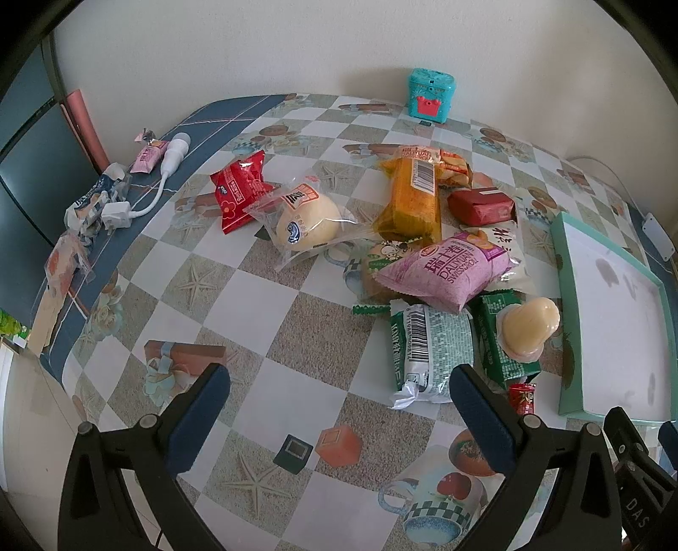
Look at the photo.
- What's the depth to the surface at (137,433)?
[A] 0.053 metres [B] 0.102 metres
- A
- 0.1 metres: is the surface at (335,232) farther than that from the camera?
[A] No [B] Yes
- B
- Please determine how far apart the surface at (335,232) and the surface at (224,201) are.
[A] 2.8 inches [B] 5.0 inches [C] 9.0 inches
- B
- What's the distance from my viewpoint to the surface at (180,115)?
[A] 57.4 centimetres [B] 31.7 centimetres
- A
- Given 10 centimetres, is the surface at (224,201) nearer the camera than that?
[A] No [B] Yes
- A
